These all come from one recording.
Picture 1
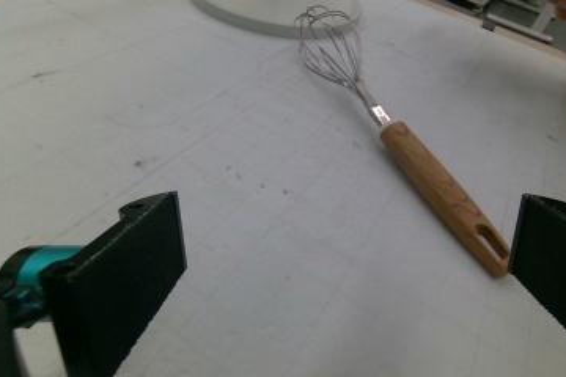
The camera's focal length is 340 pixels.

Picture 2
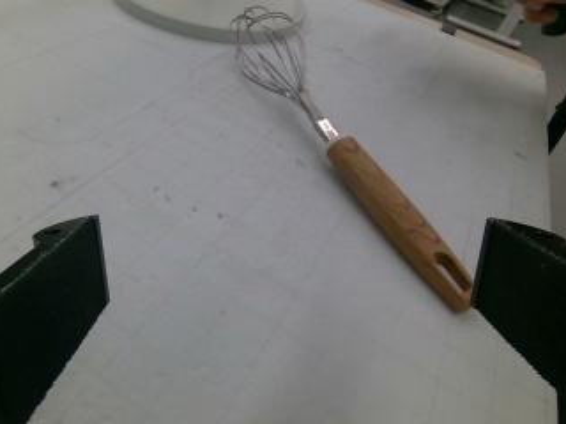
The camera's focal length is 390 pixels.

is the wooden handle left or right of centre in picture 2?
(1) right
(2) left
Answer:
(1)
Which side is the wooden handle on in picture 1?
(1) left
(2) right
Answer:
(2)
